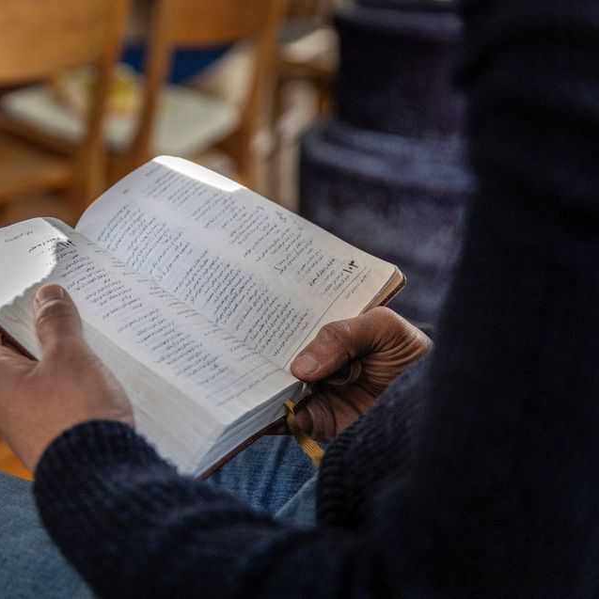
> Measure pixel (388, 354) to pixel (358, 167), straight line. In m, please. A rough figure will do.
0.9 meters
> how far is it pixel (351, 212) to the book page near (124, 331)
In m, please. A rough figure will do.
1.0 meters
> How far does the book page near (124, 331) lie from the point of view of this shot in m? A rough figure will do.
0.9 meters
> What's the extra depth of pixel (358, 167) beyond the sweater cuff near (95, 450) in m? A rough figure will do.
1.0 meters
